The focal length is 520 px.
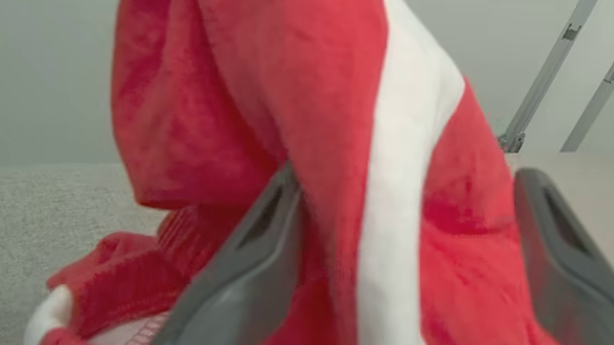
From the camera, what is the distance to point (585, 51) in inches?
42.53

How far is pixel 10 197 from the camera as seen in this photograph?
0.32m

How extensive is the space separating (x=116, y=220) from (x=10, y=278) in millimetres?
62

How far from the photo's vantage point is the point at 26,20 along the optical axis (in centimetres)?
55.4

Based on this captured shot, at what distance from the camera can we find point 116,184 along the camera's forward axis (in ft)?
1.17

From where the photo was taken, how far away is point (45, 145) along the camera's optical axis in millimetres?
645

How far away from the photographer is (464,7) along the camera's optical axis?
0.84 meters

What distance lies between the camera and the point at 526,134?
121.9cm

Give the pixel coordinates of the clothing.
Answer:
(241, 41)

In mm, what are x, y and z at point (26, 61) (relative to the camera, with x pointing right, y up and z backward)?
(-278, 113, -578)

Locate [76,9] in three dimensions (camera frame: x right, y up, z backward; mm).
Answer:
(-229, 165, -568)

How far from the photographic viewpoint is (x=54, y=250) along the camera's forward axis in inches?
11.04

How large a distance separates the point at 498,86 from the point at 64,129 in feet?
2.56
